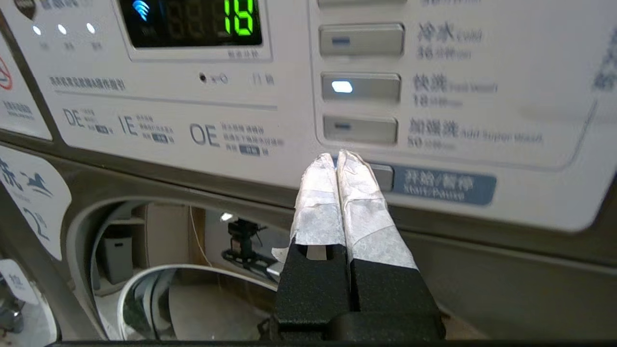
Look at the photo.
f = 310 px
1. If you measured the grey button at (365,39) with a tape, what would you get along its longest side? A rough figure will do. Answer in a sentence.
Judging from the image, the grey button at (365,39) is about 1 inch long.
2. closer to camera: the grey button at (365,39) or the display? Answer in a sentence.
Between the grey button at (365,39) and the display, the one closer to the camera is the grey button.
